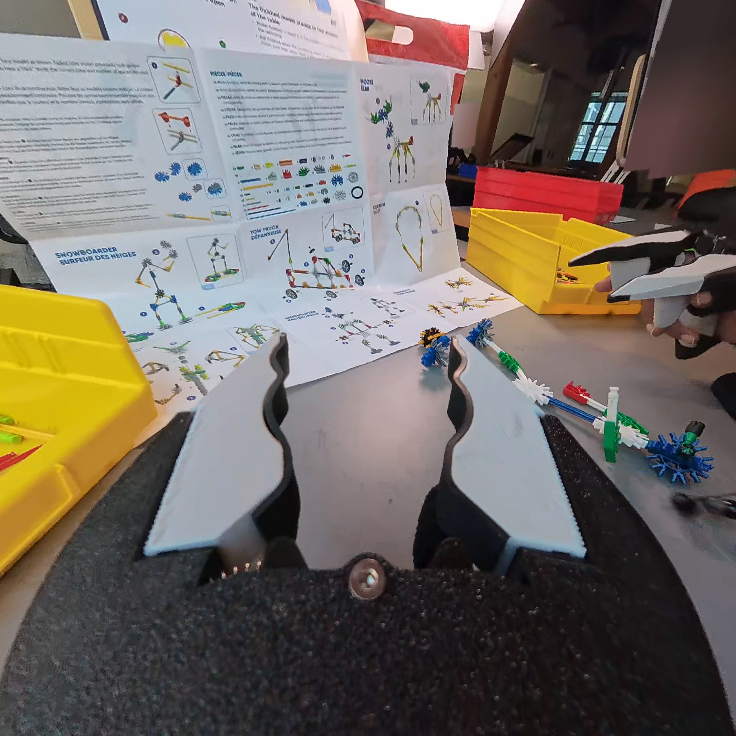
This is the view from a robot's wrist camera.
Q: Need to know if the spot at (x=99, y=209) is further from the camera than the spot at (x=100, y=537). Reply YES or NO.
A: YES
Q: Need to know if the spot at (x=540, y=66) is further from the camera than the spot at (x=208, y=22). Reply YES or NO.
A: YES
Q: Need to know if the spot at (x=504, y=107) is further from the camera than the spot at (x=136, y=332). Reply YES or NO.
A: YES
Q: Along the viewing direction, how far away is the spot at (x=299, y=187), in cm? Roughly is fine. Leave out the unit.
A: 41
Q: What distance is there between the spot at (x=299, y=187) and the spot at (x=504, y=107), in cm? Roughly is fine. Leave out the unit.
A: 587
